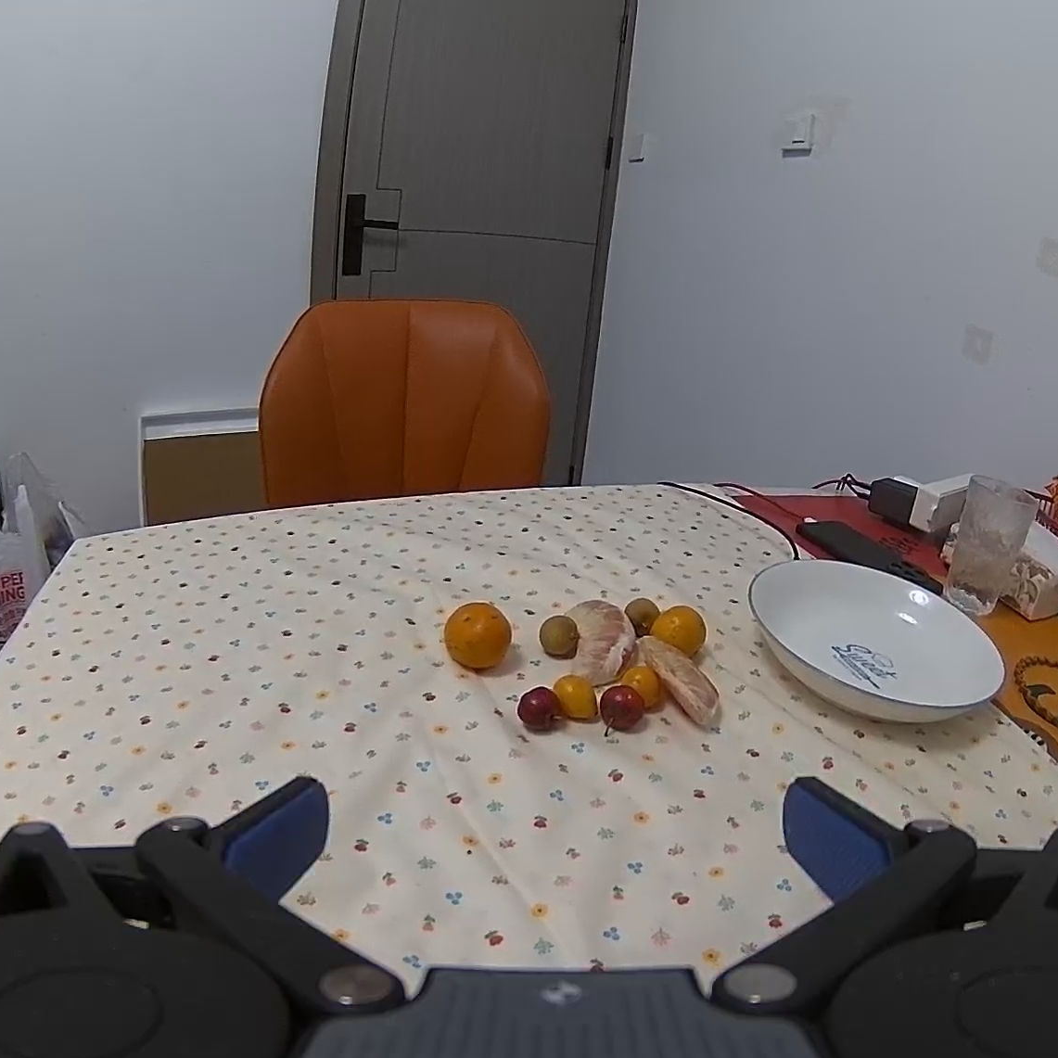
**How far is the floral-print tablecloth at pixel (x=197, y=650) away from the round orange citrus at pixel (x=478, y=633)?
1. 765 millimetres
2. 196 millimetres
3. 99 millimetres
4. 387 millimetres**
2. 196 millimetres

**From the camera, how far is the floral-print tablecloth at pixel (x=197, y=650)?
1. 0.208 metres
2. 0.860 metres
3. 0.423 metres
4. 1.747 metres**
3. 0.423 metres

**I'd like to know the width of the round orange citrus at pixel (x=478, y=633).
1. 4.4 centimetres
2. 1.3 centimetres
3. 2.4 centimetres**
1. 4.4 centimetres

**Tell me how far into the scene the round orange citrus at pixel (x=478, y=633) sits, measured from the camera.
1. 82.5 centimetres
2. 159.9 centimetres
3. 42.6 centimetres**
3. 42.6 centimetres

